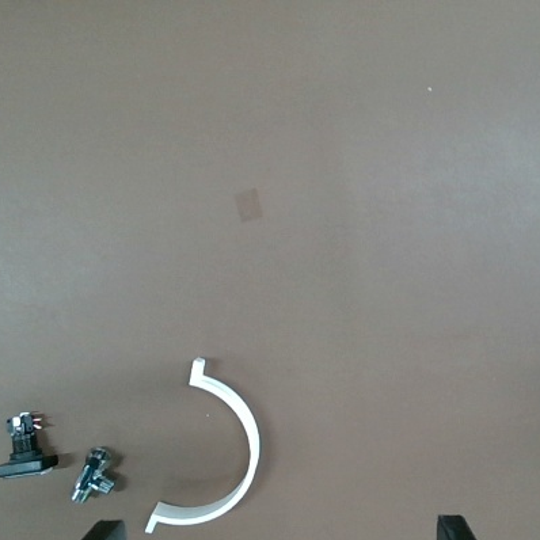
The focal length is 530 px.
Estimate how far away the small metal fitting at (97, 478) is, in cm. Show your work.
Actual size ≈ 3.5 cm
Endpoints: (82, 471), (113, 485)
Apparent size = √((113 - 82)² + (485 - 471)²) = 34 px
Depth = focal length · actual size / apparent size = 530 · 3.5 / 34 = 54.6 cm
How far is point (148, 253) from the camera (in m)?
0.545
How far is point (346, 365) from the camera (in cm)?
55.8
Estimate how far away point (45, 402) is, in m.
0.564
